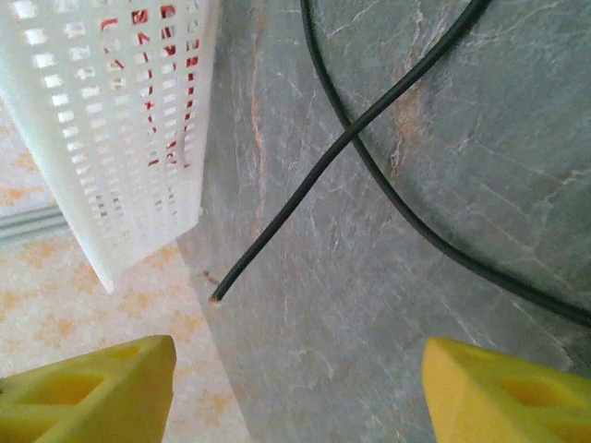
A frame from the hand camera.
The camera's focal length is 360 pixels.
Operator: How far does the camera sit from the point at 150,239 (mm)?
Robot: 335 mm.
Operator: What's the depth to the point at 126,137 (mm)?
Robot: 210 mm.
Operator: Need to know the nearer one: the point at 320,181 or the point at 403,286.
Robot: The point at 403,286.
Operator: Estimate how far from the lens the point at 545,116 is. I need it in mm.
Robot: 75 mm.
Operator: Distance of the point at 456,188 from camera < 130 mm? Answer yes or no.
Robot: Yes.
